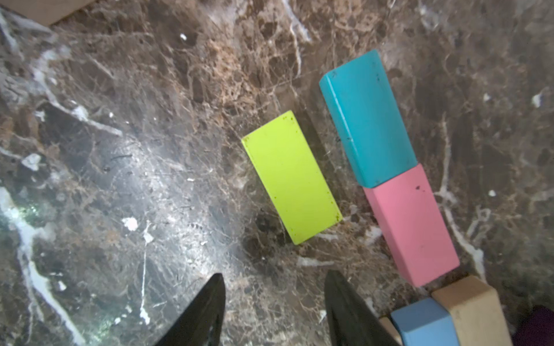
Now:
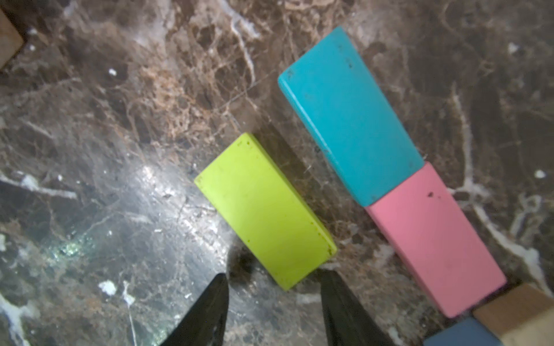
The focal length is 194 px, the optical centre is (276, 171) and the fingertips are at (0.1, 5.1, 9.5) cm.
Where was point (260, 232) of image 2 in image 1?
[286, 192]
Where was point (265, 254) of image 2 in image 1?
[286, 210]
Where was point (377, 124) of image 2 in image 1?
[390, 127]
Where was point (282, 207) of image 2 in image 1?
[307, 175]
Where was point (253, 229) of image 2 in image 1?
[281, 188]
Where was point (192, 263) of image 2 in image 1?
[214, 214]
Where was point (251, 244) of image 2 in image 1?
[276, 200]
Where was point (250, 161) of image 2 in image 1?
[290, 133]
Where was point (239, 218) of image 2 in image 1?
[271, 178]
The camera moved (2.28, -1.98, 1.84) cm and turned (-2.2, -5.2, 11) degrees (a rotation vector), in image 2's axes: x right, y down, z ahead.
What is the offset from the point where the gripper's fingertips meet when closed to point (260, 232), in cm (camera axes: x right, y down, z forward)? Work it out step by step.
Match in image 1: (286, 192)
Lens distortion: small
With the camera's turn undone = (286, 192) rotated by (2.2, 5.2, -11) degrees = (307, 181)
Parallax in y = 181 − 232 = -51 px
Pixels from centre = 181 − 171 = 10 px
Depth = (focal length × move down − pixels from centre × move ahead) / parallax = (194 × (-1.98) − 10 × 1.84) / (-51) = (-384.12 − 18.4) / (-51) = -402.52 / (-51) = 7.9 cm
Right of the camera ≈ -0.6 cm
Down from the camera ≈ 2.3 cm
Offset = (right, down, depth) − fingertips = (-0.6, 2.3, 7.9) − (0.1, 5.1, 9.5) = (-0.7, -2.8, -1.6) cm
Would closing now pinch that exact spot? no
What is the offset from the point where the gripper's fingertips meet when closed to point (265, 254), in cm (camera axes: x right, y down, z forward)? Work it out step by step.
Match in image 1: (286, 210)
Lens distortion: small
With the camera's turn undone = (286, 210) rotated by (2.2, 5.2, -11) degrees = (310, 198)
Parallax in y = 198 − 254 = -56 px
Pixels from centre = 198 − 171 = 27 px
Depth = (focal length × move down − pixels from centre × move ahead) / parallax = (194 × (-1.98) − 27 × 1.84) / (-56) = (-384.12 − 49.68) / (-56) = -433.8 / (-56) = 7.7 cm
Right of the camera ≈ -0.4 cm
Down from the camera ≈ 3.1 cm
Offset = (right, down, depth) − fingertips = (-0.4, 3.1, 7.7) − (0.1, 5.1, 9.5) = (-0.5, -2.0, -1.8) cm
Would closing now pinch that exact spot? no
